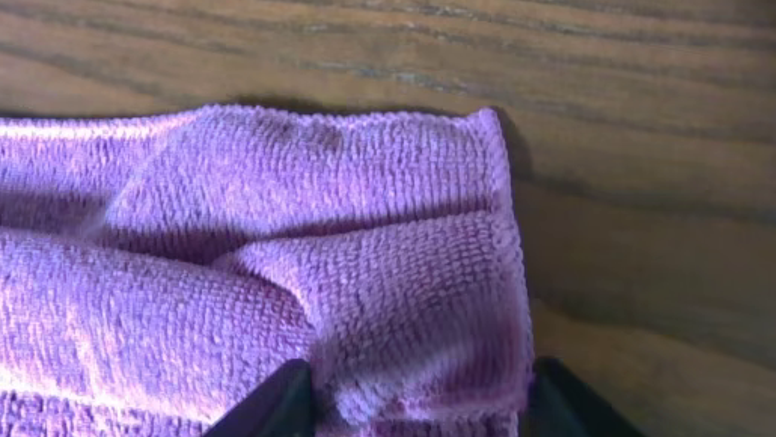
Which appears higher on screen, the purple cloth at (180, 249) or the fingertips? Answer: The purple cloth at (180, 249)
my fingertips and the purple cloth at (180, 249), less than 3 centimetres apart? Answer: No
